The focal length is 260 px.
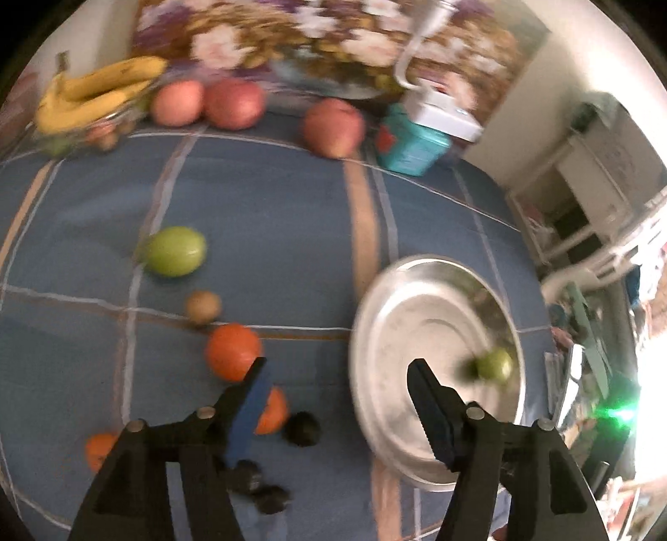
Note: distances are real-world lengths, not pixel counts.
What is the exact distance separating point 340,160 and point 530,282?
1.312 feet

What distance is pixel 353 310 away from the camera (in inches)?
8.69

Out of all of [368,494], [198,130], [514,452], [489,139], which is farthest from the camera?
[489,139]

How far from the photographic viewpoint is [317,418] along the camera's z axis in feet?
0.555

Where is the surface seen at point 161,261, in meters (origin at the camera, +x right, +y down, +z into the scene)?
(-0.124, -0.009, 0.157)

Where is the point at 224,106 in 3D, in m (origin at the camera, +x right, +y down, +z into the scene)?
(-0.126, -0.194, 0.238)

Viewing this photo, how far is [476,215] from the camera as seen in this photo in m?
0.388

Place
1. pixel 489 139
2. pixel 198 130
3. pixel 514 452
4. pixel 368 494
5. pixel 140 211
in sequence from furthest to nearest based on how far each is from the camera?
pixel 489 139, pixel 198 130, pixel 140 211, pixel 368 494, pixel 514 452

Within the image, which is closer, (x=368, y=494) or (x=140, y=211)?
(x=368, y=494)

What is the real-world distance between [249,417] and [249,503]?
4.72 inches

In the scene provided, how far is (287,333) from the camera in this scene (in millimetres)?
191

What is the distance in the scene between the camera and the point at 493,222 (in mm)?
412

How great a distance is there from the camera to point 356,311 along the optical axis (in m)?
0.221

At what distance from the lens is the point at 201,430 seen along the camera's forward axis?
0.207 ft

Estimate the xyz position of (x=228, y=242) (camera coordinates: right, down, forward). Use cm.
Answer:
(-8.9, -2.5, 20.5)

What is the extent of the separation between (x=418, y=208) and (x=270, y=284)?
0.220 m

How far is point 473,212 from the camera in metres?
0.390

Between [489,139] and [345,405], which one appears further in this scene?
[489,139]

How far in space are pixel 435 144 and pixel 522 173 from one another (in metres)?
0.405

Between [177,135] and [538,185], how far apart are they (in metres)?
0.748

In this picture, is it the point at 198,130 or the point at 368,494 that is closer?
the point at 368,494

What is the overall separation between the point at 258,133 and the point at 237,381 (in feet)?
0.928

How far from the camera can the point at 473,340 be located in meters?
0.261
